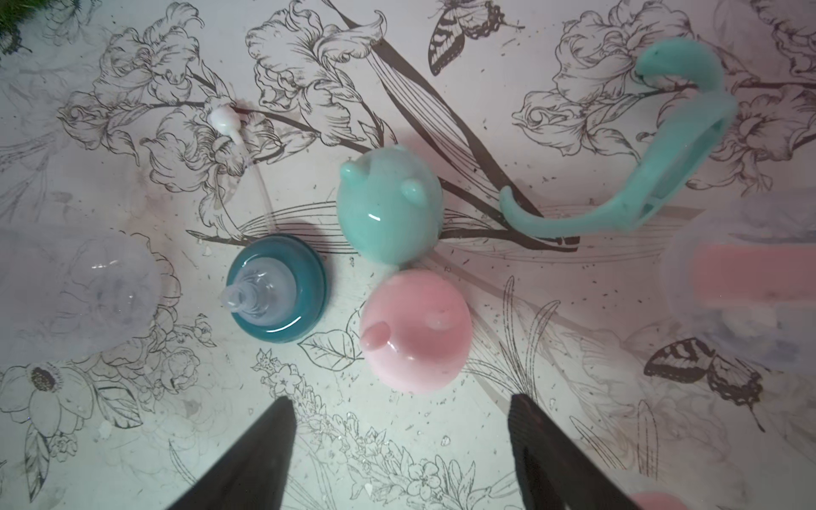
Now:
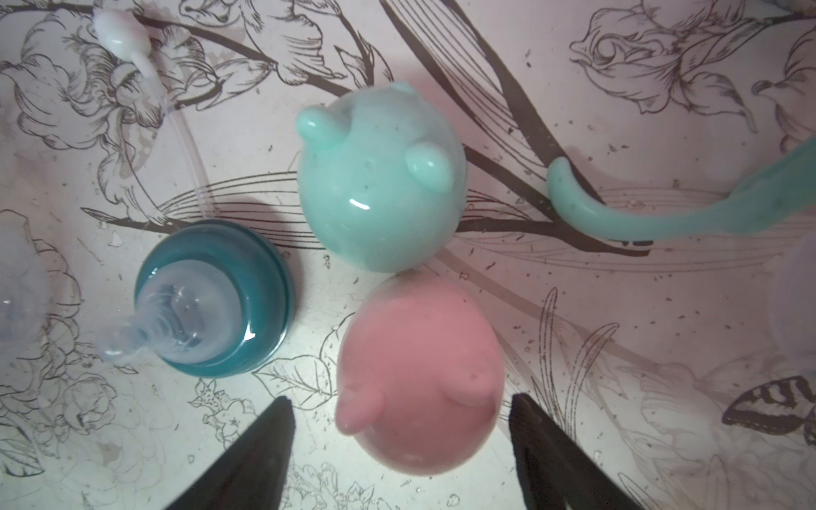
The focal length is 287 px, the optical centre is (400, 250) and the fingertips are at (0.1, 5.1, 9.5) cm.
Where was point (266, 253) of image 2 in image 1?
[312, 255]
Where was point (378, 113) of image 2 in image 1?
[385, 162]
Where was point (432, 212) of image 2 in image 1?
[418, 220]
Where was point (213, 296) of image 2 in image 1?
[279, 281]
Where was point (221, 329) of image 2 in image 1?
[282, 304]
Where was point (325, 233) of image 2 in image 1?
[354, 238]
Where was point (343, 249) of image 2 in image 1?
[365, 247]
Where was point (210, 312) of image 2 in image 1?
[277, 291]
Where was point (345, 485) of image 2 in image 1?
[364, 430]
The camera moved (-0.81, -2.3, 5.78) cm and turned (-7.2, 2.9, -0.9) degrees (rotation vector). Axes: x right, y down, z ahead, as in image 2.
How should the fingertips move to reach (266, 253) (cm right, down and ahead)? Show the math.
In image 1: (312, 255)
Lens distortion: small
Corrected for the turn = (312, 255) rotated by (7.2, -2.9, 0.9) degrees = (295, 217)
Disparity in y = 217 − 253 = -36 px
Pixels from centre = 217 − 250 = -33 px
Depth = (focal length × move down − pixels from centre × move ahead) / disparity = (287 × (-2.3) − (-33) × 5.78) / (-36) = (-660.1 − (-190.74)) / (-36) = -469.36 / (-36) = 13.0 cm
Right of the camera = (x − centre x) × depth / focal length = (266 − 400) × 13.0 / 287 = -6.1 cm
Down from the camera = (y − centre y) × depth / focal length = (253 − 250) × 13.0 / 287 = 0.1 cm
From the fingertips = (right, down, depth) − fingertips = (-6.1, 0.1, 13.0) − (0.1, 5.1, 9.5) = (-6.2, -5.0, 3.5) cm
Would closing now pinch that exact spot? no
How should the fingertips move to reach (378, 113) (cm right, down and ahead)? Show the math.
In image 1: (385, 162)
Lens distortion: small
Corrected for the turn = (385, 162) rotated by (7.2, -2.9, 0.9) degrees = (371, 120)
Disparity in x = 371 − 378 = -7 px, too small to triangulate
Estimated depth ≈ 8.5 cm
Right of the camera ≈ -0.7 cm
Down from the camera ≈ -3.8 cm
From the fingertips = (right, down, depth) − fingertips = (-0.7, -3.8, 8.5) − (0.1, 5.1, 9.5) = (-0.8, -8.9, -1.0) cm
Would closing now pinch that exact spot? no
